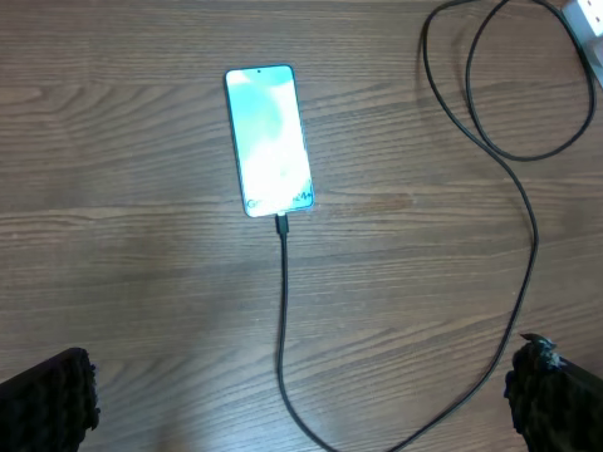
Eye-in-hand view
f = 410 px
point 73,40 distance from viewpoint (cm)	40.5
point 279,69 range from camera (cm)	44.0
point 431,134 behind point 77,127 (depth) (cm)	8.3
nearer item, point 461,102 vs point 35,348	point 35,348
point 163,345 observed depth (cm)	42.2
